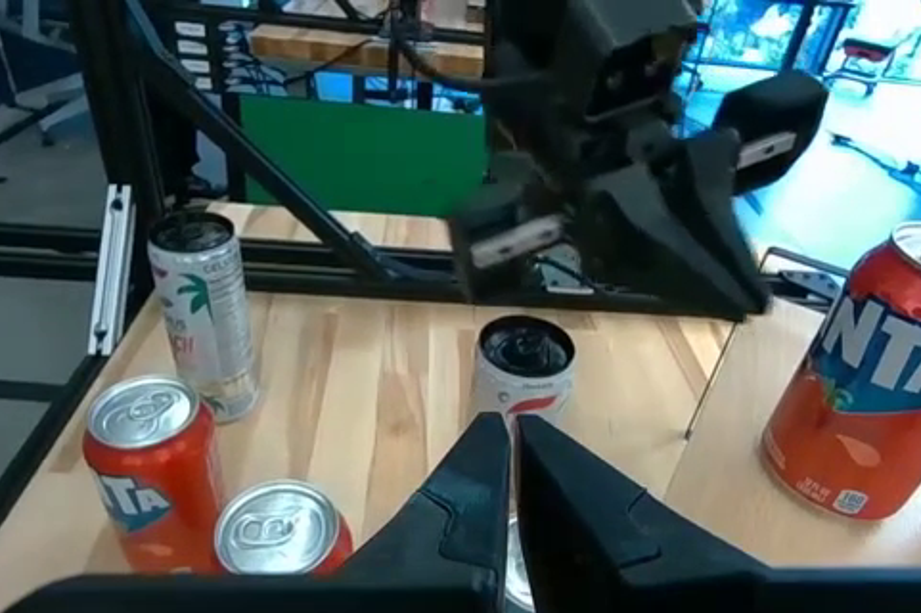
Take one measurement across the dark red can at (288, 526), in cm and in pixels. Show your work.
Real size ~ 5.7 cm
Endpoints: (217, 526), (347, 526)
Size in pixels = 347 - 217 = 130 px
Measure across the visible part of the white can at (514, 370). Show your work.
Real size ~ 5.3 cm
Endpoints: (475, 370), (573, 370)
Size in pixels = 573 - 475 = 98 px
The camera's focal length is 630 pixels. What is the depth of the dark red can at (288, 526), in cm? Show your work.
Distance from the camera = focal length * real size / size in pixels = 630 * 5.7 / 130 = 27.6 cm
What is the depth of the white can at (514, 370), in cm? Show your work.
Distance from the camera = focal length * real size / size in pixels = 630 * 5.3 / 98 = 34.1 cm
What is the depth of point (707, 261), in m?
0.243
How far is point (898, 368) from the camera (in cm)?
23.2
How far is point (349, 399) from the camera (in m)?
0.522
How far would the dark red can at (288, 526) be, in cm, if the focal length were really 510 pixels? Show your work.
Distance from the camera = focal length * real size / size in pixels = 510 * 5.7 / 130 = 22.4 cm
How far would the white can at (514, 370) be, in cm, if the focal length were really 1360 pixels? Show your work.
Distance from the camera = focal length * real size / size in pixels = 1360 * 5.3 / 98 = 73.6 cm
